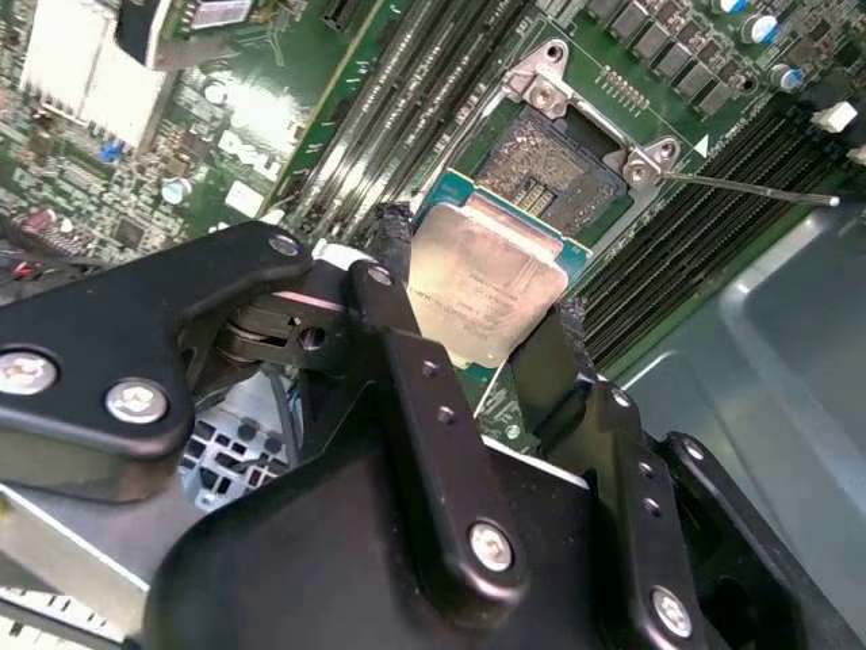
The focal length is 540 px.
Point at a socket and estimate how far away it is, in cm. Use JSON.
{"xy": [563, 161], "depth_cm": 20.2}
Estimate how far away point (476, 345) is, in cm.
15.5
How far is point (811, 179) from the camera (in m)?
0.20
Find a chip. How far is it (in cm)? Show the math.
Pixel: (487, 278)
Opposite edges: (411, 240), (542, 317)
Size in pixels = √((542 − 411)² + (317 − 240)²) = 152 px
Real size ≈ 4.2 cm
Depth = focal length × real size / size in pixels = 540 × 4.2 / 152 = 14.9 cm
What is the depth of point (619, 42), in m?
0.18
